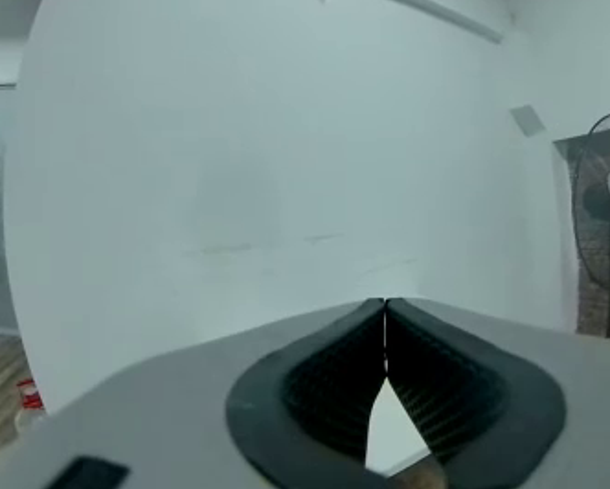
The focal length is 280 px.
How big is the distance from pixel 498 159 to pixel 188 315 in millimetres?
1577

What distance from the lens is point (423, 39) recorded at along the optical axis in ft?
3.275

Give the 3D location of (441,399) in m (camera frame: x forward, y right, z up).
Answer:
(0.082, 0.040, -0.053)

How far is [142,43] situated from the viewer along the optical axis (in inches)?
28.22

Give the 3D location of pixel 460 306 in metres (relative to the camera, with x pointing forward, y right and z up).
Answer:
(1.203, 0.704, -0.325)

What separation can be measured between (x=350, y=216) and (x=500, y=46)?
1556 mm

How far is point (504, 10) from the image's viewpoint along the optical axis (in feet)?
3.557

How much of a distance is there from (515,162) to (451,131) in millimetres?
577

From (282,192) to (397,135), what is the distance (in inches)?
20.76

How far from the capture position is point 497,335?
71 mm

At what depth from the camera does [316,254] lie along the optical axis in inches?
38.32

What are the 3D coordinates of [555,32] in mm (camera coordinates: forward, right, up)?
(894, 1494, 1231)

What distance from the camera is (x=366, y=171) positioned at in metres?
0.993

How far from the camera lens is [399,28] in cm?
95.6

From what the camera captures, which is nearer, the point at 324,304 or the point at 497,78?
the point at 324,304

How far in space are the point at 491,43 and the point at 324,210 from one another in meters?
1.540

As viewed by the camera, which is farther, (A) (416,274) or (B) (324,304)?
(A) (416,274)

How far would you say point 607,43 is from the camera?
65.5 cm

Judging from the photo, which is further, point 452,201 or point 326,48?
point 452,201

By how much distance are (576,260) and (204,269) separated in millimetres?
2015

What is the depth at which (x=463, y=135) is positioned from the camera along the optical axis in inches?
44.11
